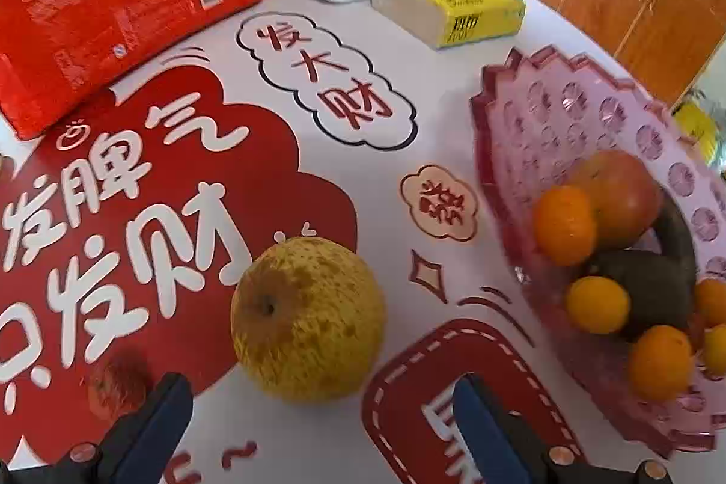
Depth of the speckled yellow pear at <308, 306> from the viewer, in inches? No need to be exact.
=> about 5 inches
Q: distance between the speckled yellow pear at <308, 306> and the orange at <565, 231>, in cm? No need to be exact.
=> about 14 centimeters
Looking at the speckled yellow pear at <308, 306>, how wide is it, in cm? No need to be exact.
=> about 6 centimeters
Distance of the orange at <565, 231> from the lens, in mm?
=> about 160 millimeters
